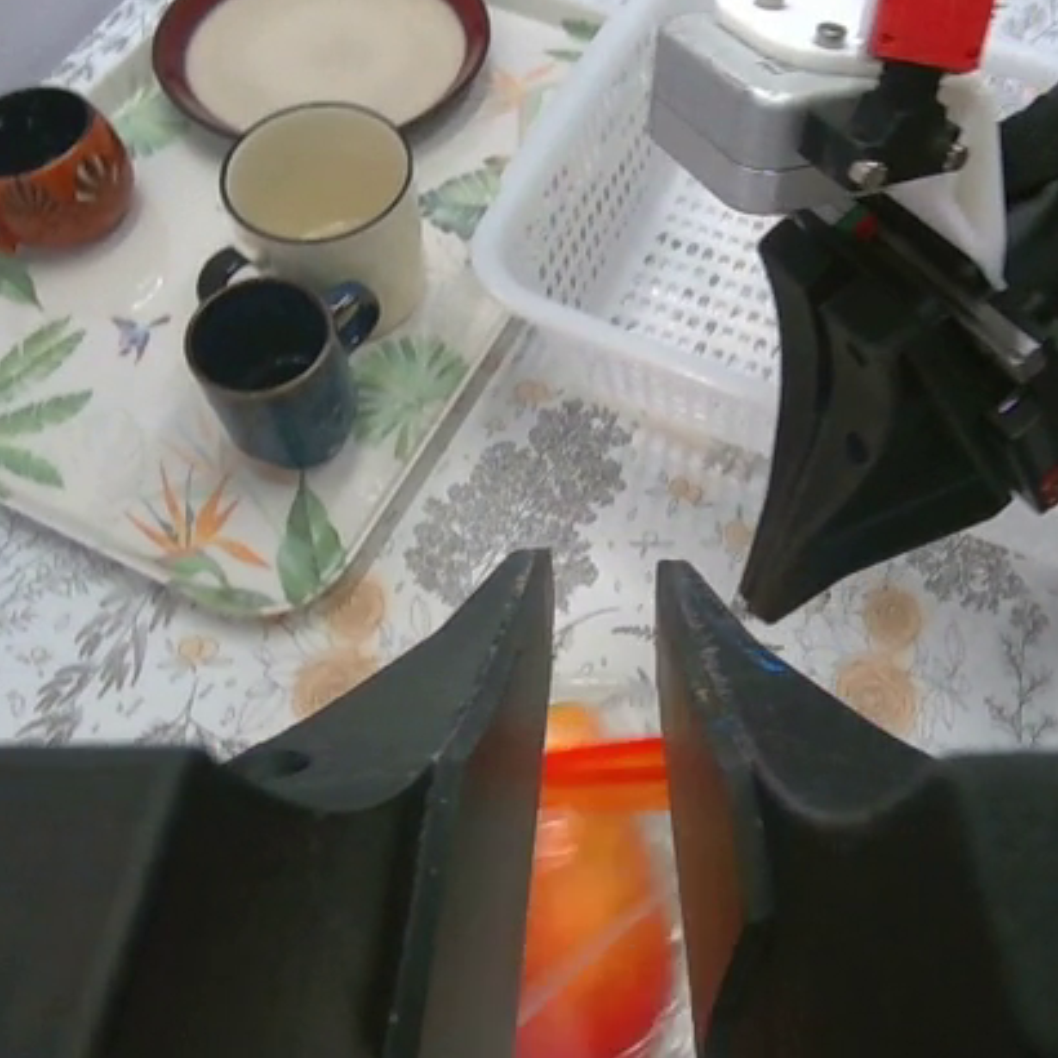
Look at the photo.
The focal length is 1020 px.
Vertical direction in the photo, the maroon-rimmed plate at (357,21) to the dark blue cup at (272,344): down.
The displacement taking the dark blue cup at (272,344) to the cream mug at (316,179), expressed in the camera's left/right, up/down and forward/back, is 1 cm right, 8 cm up and 3 cm forward.
Centring the maroon-rimmed plate at (357,21) horizontally in the photo means moving it to the right.
